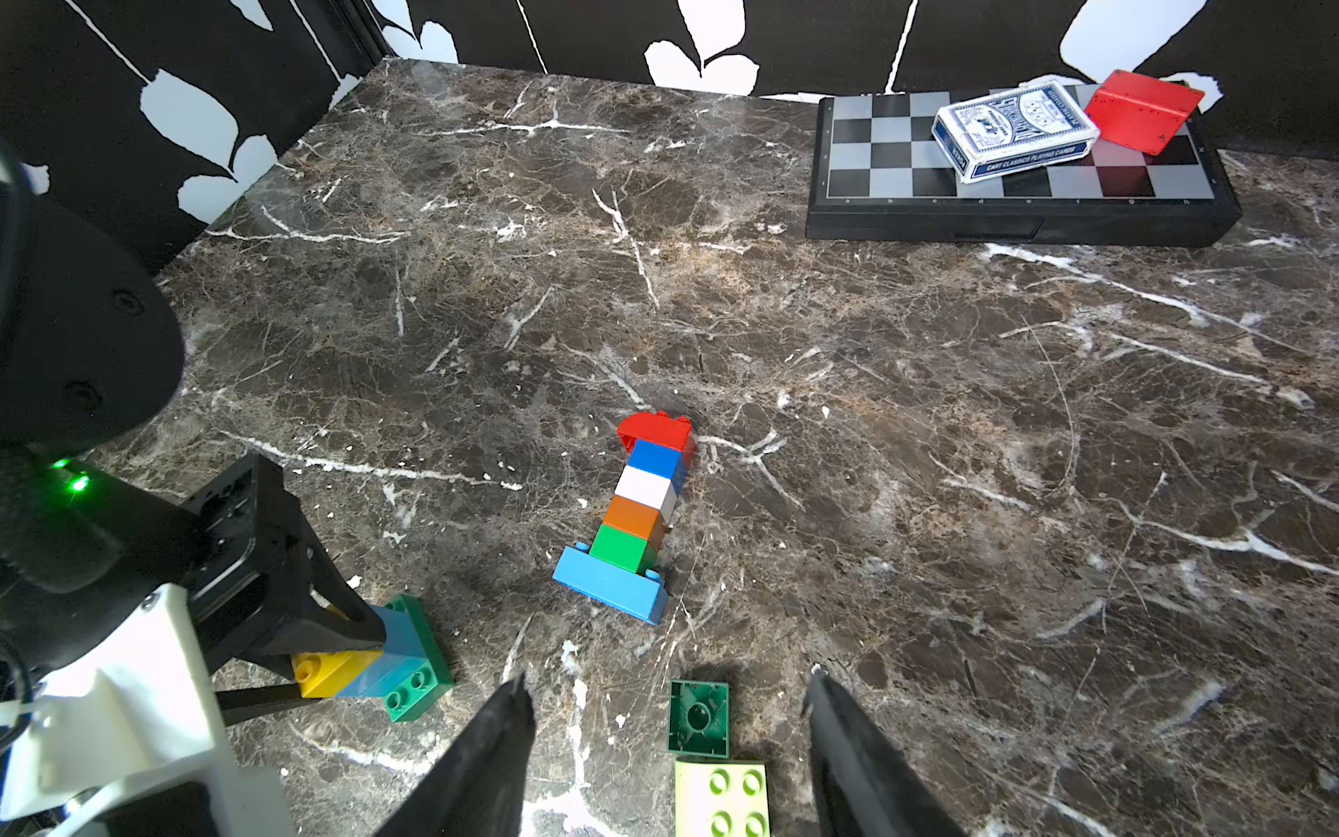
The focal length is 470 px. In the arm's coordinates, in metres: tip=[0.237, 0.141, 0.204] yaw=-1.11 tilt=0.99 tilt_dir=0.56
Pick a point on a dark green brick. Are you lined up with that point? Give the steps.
Dark green brick: at (698, 716)
Spot straight below the gripper: (719, 711)
Offset right in the image ≈ -0.011 m
Offset up in the image ≈ -0.002 m
Image right, in the arm's axes = (cos(yaw), sin(yaw)) = (cos(-1.11), sin(-1.11)) = (0.445, -0.896)
Image up, in the arm's axes = (-sin(yaw), cos(yaw)) = (0.896, 0.445)
Move = offset right × image right + offset up × image up = -0.011 × (0.445, -0.896) + (-0.002) × (0.896, 0.445) = (-0.007, 0.009) m
New position = tip + move = (0.237, 0.141) + (-0.007, 0.009) = (0.230, 0.150) m
Distance to move = √((-0.007)² + 0.009²) = 0.011 m
Lined up (within 0.02 m)? 0.011 < 0.02, so yes
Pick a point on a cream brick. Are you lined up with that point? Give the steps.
Cream brick: at (722, 798)
Spot straight below the gripper: (719, 711)
Offset right in the image ≈ -0.001 m
Offset up in the image ≈ -0.035 m
Image right, in the arm's axes = (cos(yaw), sin(yaw)) = (cos(-1.11), sin(-1.11)) = (0.445, -0.896)
Image up, in the arm's axes = (-sin(yaw), cos(yaw)) = (0.896, 0.445)
Move = offset right × image right + offset up × image up = -0.001 × (0.445, -0.896) + (-0.035) × (0.896, 0.445) = (-0.032, -0.015) m
New position = tip + move = (0.237, 0.141) + (-0.032, -0.015) = (0.205, 0.126) m
Distance to move = √((-0.032)² + (-0.015)²) = 0.035 m
Lined up (within 0.02 m)? 0.035 ≥ 0.02, so no
